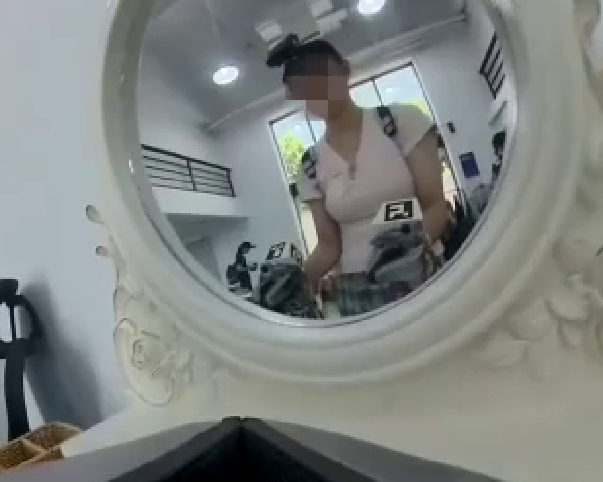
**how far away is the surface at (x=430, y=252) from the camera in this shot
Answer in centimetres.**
26.7 centimetres.

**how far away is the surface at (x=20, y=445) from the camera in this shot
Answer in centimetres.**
26.8 centimetres.

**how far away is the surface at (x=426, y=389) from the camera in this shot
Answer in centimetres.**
23.9 centimetres.

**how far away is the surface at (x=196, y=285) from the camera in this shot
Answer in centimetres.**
32.5 centimetres.

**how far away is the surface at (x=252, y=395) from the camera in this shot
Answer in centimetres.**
29.7 centimetres.

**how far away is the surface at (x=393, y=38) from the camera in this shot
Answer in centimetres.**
27.4 centimetres.

